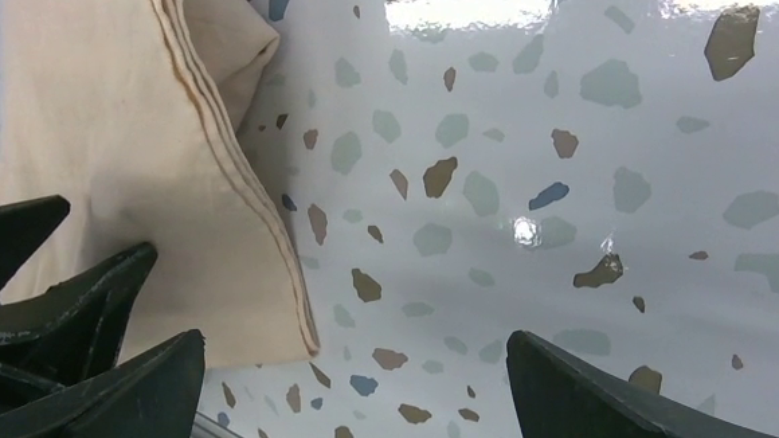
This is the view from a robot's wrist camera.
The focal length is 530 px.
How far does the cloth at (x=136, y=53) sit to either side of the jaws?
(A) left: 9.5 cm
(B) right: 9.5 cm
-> (A)
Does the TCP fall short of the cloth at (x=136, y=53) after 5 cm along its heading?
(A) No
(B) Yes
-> (B)
